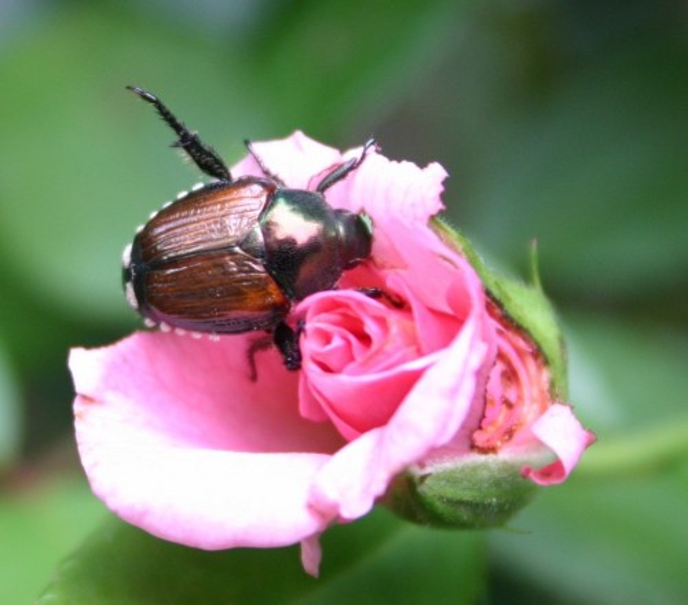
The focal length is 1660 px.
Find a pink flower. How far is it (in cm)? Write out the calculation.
Pixel: (339, 396)
Edge pixels: (91, 479), (500, 318)
Apparent span = sqrt((500 - 91)**2 + (479 - 318)**2) = 440 px
Physical span ~ 1.9 cm
Distance = focal length * physical span / apparent span = 1660 * 1.9 / 440 = 7.2 cm
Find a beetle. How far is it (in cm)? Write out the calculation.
Pixel: (241, 249)
Edge pixels: (123, 263), (370, 230)
Apparent span = sqrt((370 - 123)**2 + (263 - 230)**2) = 249 px
Physical span ~ 1.2 cm
Distance = focal length * physical span / apparent span = 1660 * 1.2 / 249 = 8.0 cm
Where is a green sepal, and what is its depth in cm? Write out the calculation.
Pixel: (519, 305)
Edge pixels: (439, 217), (567, 396)
Apparent span = sqrt((567 - 439)**2 + (396 - 217)**2) = 220 px
Physical span ~ 1.0 cm
Distance = focal length * physical span / apparent span = 1660 * 1.0 / 220 = 7.5 cm
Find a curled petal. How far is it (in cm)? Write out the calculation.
Pixel: (197, 440)
Edge pixels: (70, 366), (326, 520)
Apparent span = sqrt((326 - 70)**2 + (520 - 366)**2) = 299 px
Physical span ~ 1.3 cm
Distance = focal length * physical span / apparent span = 1660 * 1.3 / 299 = 7.2 cm
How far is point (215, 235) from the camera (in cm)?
7.8
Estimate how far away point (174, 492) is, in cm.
6.7
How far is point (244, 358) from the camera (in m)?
0.078
